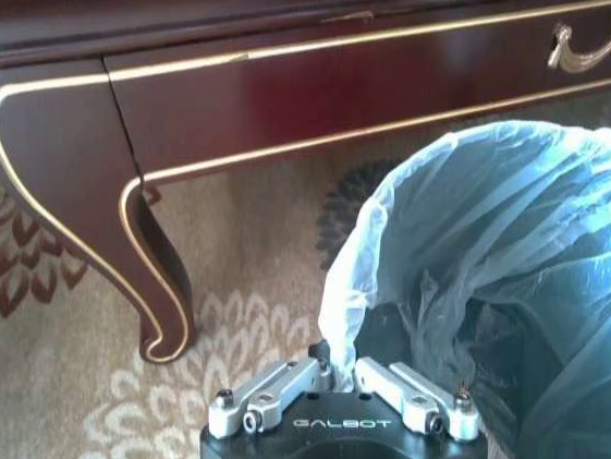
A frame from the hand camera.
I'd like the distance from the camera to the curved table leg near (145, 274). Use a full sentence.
From the lens, the curved table leg near (145, 274) is about 18.3 in away.
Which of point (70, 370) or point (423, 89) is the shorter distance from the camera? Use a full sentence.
Looking at point (70, 370) and point (423, 89), what sits nearer the lens is point (423, 89).
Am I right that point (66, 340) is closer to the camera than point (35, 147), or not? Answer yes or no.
No.
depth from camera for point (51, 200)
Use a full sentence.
Point (51, 200) sits 14.3 in from the camera.
